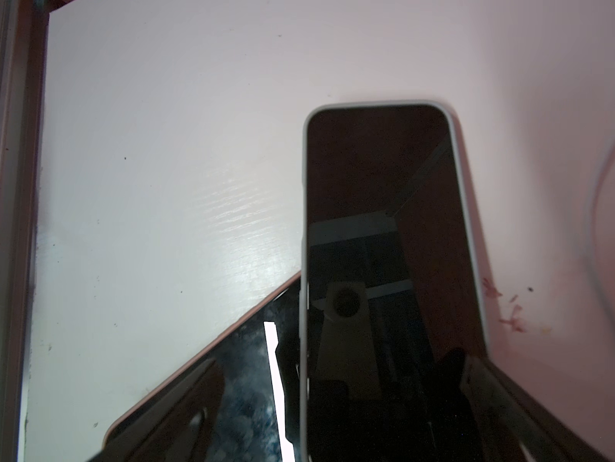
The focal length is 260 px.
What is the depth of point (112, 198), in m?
0.179
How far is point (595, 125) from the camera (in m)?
0.123
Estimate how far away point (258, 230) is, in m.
0.149
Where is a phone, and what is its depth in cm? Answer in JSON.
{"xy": [390, 316], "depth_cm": 11.8}
